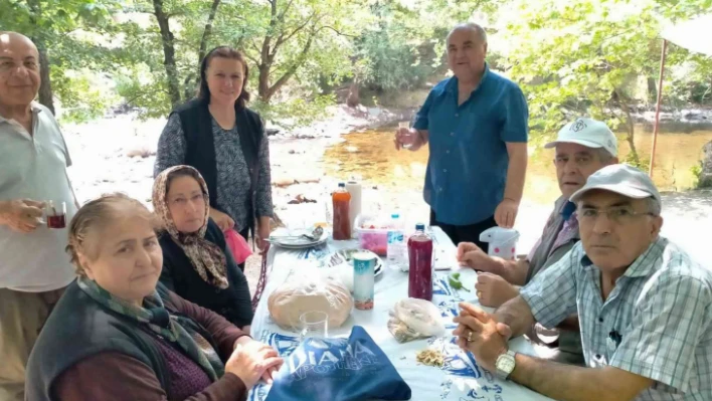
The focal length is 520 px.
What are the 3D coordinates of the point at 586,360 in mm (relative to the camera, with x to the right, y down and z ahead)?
(656, 455, 1487)

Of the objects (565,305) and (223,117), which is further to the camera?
(223,117)

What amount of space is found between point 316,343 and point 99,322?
499 millimetres

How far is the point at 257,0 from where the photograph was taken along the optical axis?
5.09 meters

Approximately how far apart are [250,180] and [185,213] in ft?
2.36

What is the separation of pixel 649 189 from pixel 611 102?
19.4 feet

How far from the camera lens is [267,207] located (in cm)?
280

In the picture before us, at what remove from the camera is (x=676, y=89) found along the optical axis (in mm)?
8727

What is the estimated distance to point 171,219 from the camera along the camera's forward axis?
6.53 feet

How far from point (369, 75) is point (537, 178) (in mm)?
3941

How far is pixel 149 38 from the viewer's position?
14.7 ft

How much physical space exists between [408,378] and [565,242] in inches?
30.5

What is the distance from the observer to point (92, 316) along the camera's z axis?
1.16m

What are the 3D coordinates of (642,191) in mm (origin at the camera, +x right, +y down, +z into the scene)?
(710, -22, 1299)

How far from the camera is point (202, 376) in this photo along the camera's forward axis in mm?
1394

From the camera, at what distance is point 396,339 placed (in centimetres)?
153

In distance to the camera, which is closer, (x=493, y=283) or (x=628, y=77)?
(x=493, y=283)

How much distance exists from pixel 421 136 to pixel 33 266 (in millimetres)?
2170

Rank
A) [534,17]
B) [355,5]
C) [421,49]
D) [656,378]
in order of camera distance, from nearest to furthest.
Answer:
1. [656,378]
2. [534,17]
3. [355,5]
4. [421,49]

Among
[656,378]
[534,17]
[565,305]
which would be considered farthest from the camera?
[534,17]

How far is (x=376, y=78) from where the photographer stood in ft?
33.9

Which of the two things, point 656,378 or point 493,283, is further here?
point 493,283

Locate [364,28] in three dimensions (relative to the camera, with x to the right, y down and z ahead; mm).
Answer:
(103, -2064, 6281)
